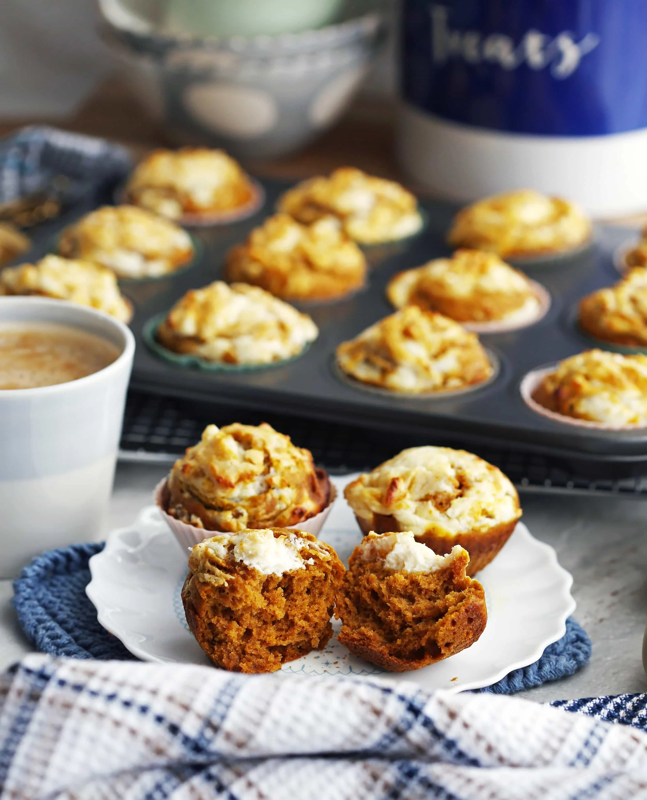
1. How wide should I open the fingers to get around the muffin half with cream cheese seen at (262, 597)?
2.4in
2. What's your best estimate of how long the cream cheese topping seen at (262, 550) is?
2.0in
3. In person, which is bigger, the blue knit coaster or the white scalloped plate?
The blue knit coaster
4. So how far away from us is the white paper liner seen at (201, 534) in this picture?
26.5in
